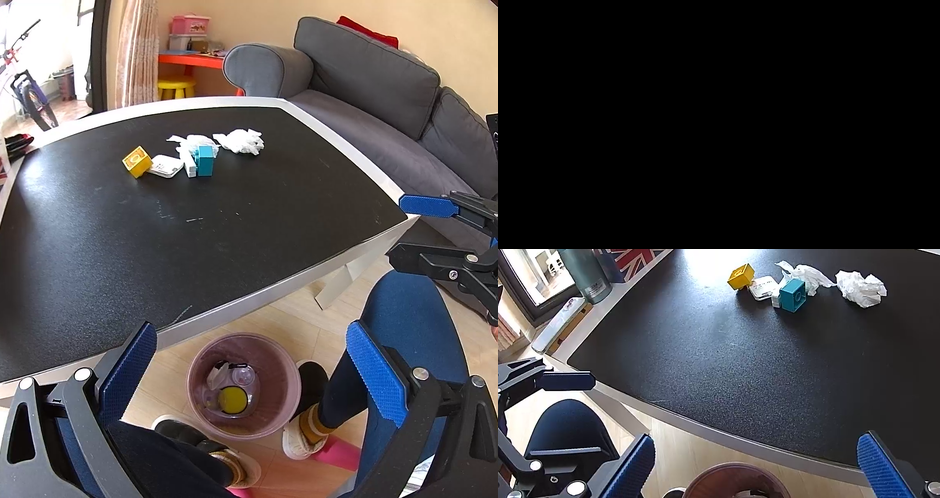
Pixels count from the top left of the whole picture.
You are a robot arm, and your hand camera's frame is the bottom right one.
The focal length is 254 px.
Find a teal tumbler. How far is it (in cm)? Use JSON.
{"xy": [583, 267], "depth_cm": 38.7}
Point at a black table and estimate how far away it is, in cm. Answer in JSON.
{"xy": [837, 387], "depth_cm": 24.5}
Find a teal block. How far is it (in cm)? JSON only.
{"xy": [793, 295], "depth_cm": 30.5}
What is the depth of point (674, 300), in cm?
38.8
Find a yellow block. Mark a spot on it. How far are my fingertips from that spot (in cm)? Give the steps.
Where the fingertips would meet: pixel (756, 435), depth ≈ 12.9 cm
Yellow block: pixel (740, 276), depth ≈ 34.7 cm
Forward = object depth − fingertip depth = 34.7 − 12.9 = 21.8 cm
Right of the fingertips ≈ -2.1 cm
Down from the fingertips ≈ -16.4 cm
Straight-line distance = √(forward² + right² + down²) = √(21.8² + (-2.1)² + (-16.4)²) = 27.4 cm
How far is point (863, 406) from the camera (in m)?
0.227
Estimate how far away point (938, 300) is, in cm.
30.2
